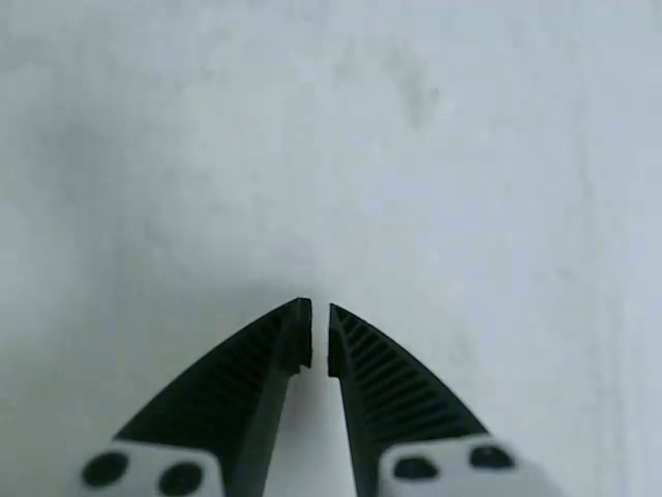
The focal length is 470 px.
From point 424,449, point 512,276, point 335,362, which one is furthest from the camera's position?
point 512,276

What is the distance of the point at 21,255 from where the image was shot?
0.142m

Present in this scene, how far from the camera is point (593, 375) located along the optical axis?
0.133m

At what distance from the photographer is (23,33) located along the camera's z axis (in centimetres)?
15.1

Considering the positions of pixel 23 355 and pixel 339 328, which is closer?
pixel 339 328

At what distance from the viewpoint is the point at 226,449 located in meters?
0.080

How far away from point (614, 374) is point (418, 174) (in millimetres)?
80

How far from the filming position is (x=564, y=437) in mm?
131

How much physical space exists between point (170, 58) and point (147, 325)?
8.4 cm

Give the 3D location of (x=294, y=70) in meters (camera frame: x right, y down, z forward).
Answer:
(-0.014, -0.056, 0.146)

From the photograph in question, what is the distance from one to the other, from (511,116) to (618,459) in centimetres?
10.3

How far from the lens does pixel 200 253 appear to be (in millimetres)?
141

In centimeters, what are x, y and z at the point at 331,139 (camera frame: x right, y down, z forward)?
(-0.3, -3.4, 14.3)

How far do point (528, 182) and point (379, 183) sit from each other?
44 mm

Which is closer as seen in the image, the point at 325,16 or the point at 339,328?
the point at 339,328

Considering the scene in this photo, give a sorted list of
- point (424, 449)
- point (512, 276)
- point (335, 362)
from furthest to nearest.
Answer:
point (512, 276) → point (335, 362) → point (424, 449)

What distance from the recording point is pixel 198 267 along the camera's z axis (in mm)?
140

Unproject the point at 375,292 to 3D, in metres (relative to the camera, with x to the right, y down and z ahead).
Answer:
(0.011, 0.013, 0.137)

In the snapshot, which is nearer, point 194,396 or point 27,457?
point 194,396

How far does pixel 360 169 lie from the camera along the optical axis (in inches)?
5.59

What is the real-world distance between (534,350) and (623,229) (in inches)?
1.74

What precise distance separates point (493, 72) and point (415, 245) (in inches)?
2.32

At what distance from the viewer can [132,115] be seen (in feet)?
0.480
